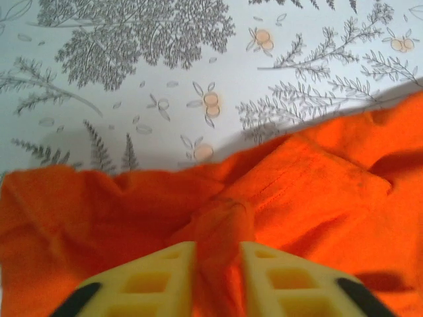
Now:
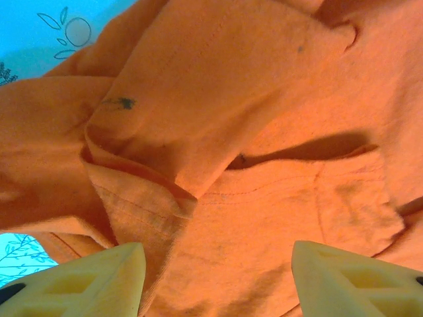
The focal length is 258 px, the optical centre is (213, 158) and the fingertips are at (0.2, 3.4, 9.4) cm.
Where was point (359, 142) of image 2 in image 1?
[397, 282]
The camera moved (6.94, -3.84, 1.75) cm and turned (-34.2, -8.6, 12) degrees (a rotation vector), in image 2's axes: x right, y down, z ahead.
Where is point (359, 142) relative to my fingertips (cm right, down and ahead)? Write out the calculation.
Match in image 1: (397, 282)
Lens distortion: small
Corrected for the turn = (397, 282) rotated by (34.2, 8.6, -12) degrees = (457, 78)
Shift in x = 457 - 359 = 98 px
Pixels from centre = 457 - 213 = 244 px
Depth = (focal length * move right - pixels from centre * move ahead) / shift = (258 * 6.94 - 244 * 1.75) / 98 = (1790.52 - 427) / 98 = 1363.52 / 98 = 13.9 cm
Right of the camera = (x - centre x) * depth / focal length = (359 - 213) * 13.9 / 258 = 7.9 cm
Down from the camera = (y - centre y) * depth / focal length = (142 - 158) * 13.9 / 258 = -0.9 cm
From the fingertips = (right, down, depth) - fingertips = (7.9, -0.9, 13.9) - (0.2, 3.4, 9.4) = (7.7, -4.3, 4.5) cm
Is that point where the fingertips would close? no
